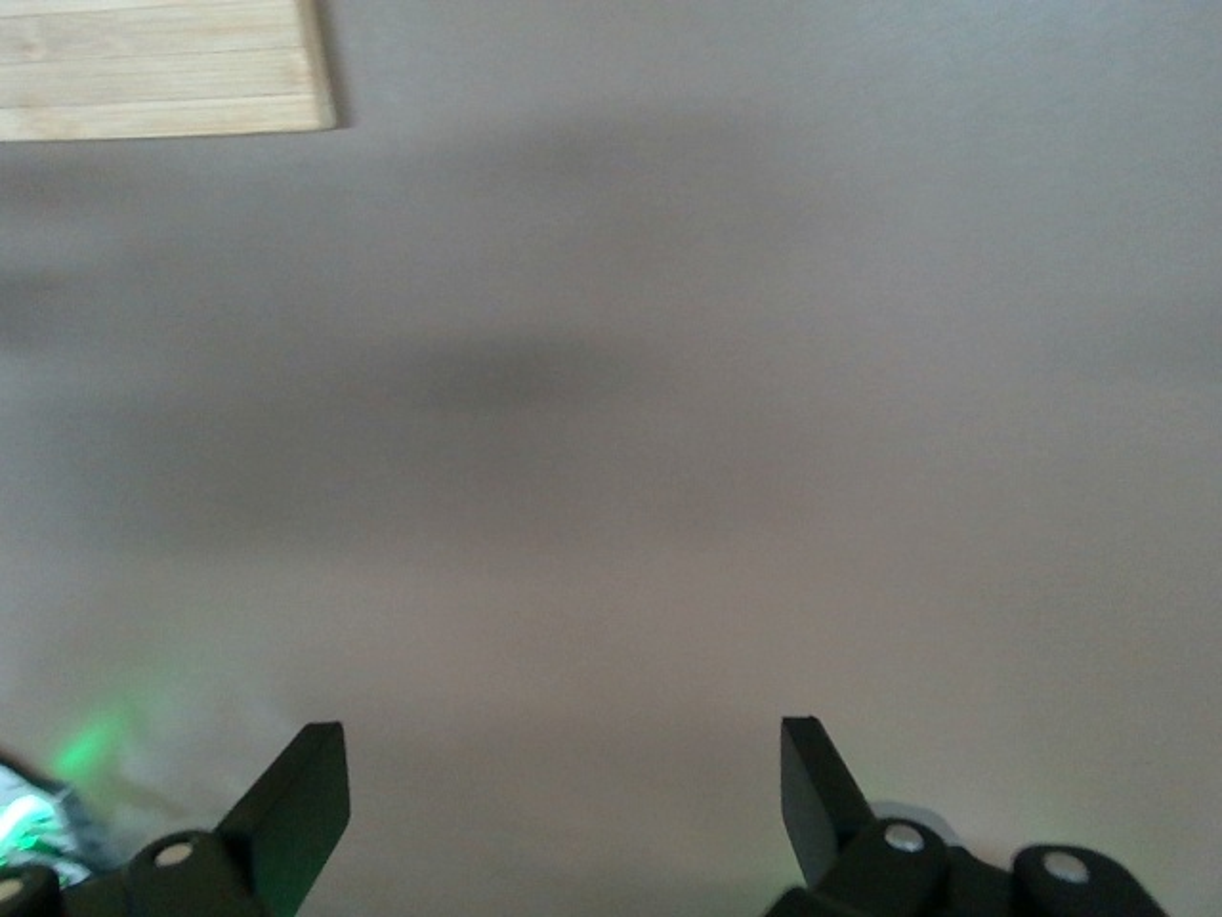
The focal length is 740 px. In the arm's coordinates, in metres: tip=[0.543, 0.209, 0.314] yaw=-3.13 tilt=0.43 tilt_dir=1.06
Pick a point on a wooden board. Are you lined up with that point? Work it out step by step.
Wooden board: pixel (163, 67)
Where the gripper would land: (710, 320)
Error right in the image: about -0.308 m
Error up in the image: about 0.134 m
Image right, in the arm's axes = (cos(yaw), sin(yaw)) = (cos(-3.13), sin(-3.13)) = (-1.000, -0.012)
Image up, in the arm's axes = (-sin(yaw), cos(yaw)) = (0.012, -1.000)
Move = error right * image right + error up * image up = -0.308 * (-1.000, -0.012) + 0.134 * (0.012, -1.000) = (0.310, -0.130) m
New position = tip + move = (0.543, 0.209) + (0.310, -0.130) = (0.853, 0.079) m
Distance to move = sqrt(0.310^2 + (-0.130)^2) = 0.336 m
Lined up (within 0.02 m)? 0.336 >= 0.02, so no
